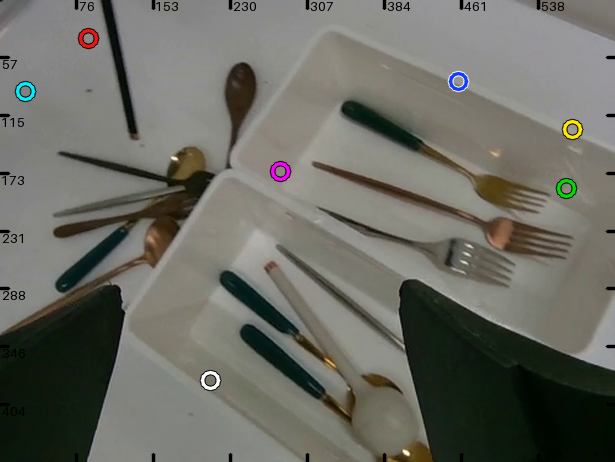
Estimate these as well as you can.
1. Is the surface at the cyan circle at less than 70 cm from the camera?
Yes.
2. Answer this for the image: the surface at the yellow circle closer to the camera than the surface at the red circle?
Yes.
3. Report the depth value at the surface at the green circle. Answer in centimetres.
Approx. 38.3 cm.
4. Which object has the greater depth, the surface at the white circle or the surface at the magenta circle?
The surface at the magenta circle.
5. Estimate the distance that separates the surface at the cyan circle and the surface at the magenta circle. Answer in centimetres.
Approx. 32.0 cm.
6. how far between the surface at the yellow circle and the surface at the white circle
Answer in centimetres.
Approx. 31.1 cm.
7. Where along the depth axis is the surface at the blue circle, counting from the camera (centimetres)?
Approx. 35.1 cm.
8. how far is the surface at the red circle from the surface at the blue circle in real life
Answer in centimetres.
Approx. 40.8 cm.
